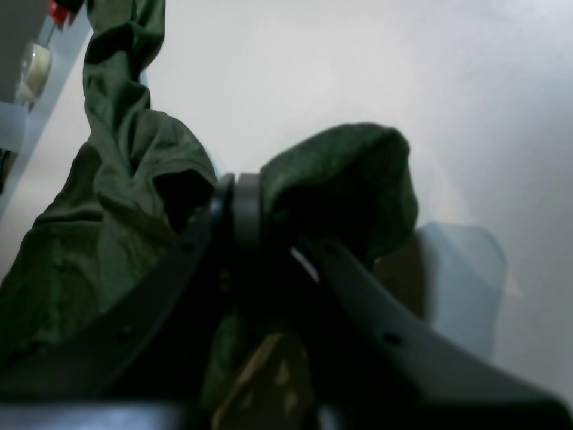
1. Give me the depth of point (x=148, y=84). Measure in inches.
It's 10.4 in away.
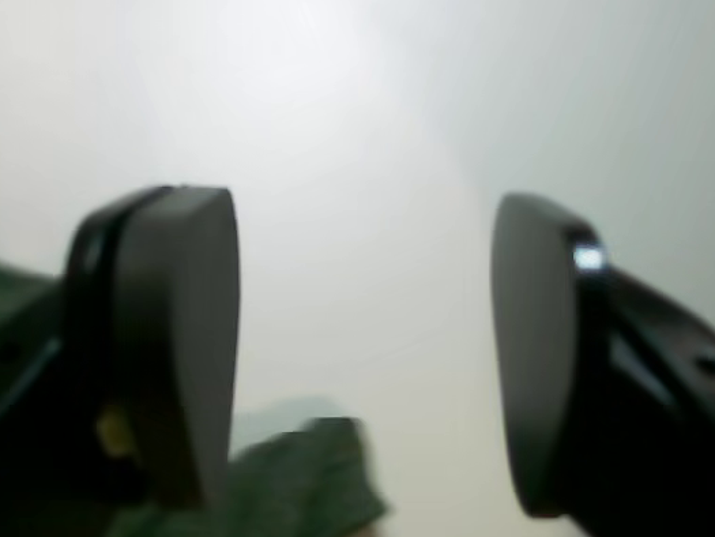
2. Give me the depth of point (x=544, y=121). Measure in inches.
It's 12.8 in away.
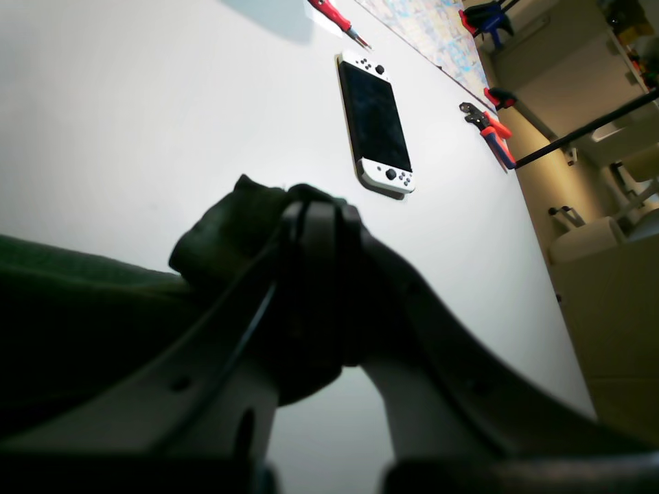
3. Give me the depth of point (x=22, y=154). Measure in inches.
It's 10.8 in away.
